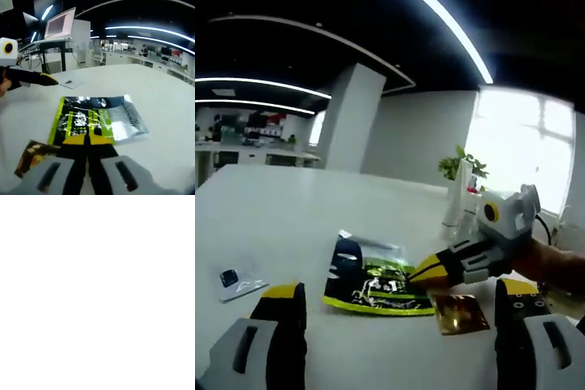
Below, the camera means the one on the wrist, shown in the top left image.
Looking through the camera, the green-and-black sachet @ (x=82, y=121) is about 15.6 cm away.
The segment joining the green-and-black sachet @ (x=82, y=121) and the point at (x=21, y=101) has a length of 19.0 cm.
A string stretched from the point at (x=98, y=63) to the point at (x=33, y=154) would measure 349.5 cm.
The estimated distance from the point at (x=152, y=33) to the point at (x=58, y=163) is 542.1 cm.
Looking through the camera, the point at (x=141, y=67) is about 74.7 cm away.
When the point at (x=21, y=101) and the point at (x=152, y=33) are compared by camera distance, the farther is the point at (x=152, y=33).
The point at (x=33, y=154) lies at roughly 8.5 cm from the camera.
